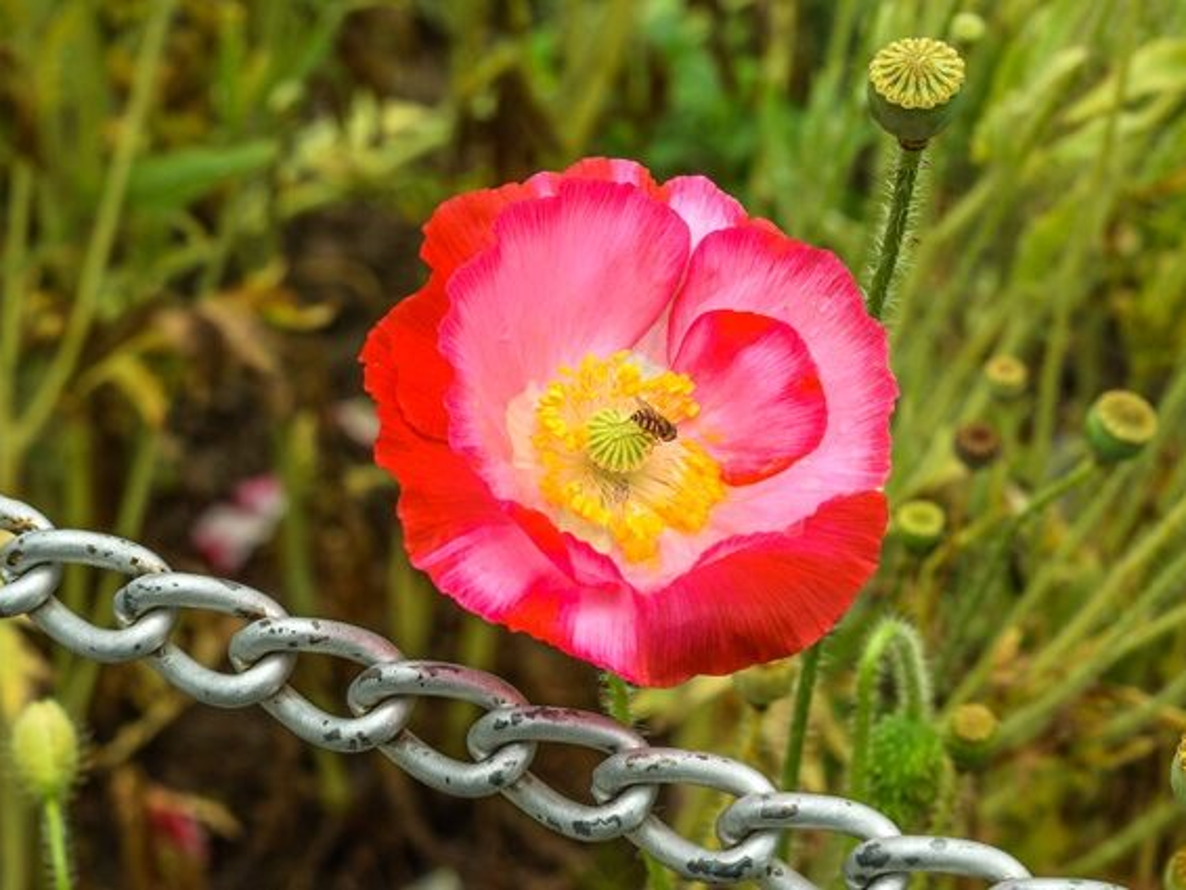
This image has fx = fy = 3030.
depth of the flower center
Looks like 38.1cm.
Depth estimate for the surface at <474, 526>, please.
Close to 35.4cm.
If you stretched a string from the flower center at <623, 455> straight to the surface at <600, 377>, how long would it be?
My estimate is 1.7cm.
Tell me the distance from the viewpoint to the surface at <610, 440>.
It's about 37.9cm away.
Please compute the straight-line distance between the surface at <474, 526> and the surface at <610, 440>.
That's roughly 3.2cm.
